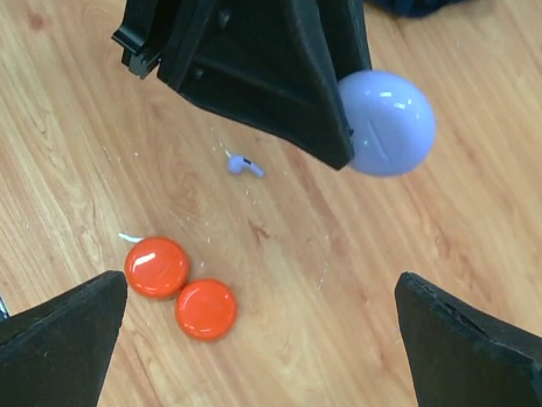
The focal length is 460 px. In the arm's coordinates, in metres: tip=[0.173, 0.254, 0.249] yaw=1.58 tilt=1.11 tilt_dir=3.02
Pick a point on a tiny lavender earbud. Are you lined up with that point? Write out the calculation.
Tiny lavender earbud: at (237, 163)
Spot straight below the gripper: (202, 310)
Error right in the picture ~ 0.025 m
Error up in the picture ~ 0.126 m
Picture right, in the arm's axes = (cos(yaw), sin(yaw)) = (cos(1.58), sin(1.58)) = (-0.009, 1.000)
Picture up, in the arm's axes = (-sin(yaw), cos(yaw)) = (-1.000, -0.009)
Move = error right * picture right + error up * picture up = 0.025 * (-0.009, 1.000) + 0.126 * (-1.000, -0.009) = (-0.126, 0.024) m
New position = tip + move = (0.173, 0.254) + (-0.126, 0.024) = (0.047, 0.278) m
Distance to move = sqrt((-0.126)**2 + 0.024**2) = 0.128 m
Lined up (within 0.02 m)? 0.128 >= 0.02, so no
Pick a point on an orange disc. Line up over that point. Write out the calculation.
Orange disc: at (157, 266)
Spot straight below the gripper: (202, 310)
Error right in the picture ~ -0.037 m
Error up in the picture ~ 0.033 m
Picture right, in the arm's axes = (cos(yaw), sin(yaw)) = (cos(1.58), sin(1.58)) = (-0.009, 1.000)
Picture up, in the arm's axes = (-sin(yaw), cos(yaw)) = (-1.000, -0.009)
Move = error right * picture right + error up * picture up = -0.037 * (-0.009, 1.000) + 0.033 * (-1.000, -0.009) = (-0.033, -0.037) m
New position = tip + move = (0.173, 0.254) + (-0.033, -0.037) = (0.140, 0.217) m
Distance to move = sqrt((-0.033)**2 + (-0.037)**2) = 0.050 m
Already lined up (within 0.02 m)? 0.050 >= 0.02, so no
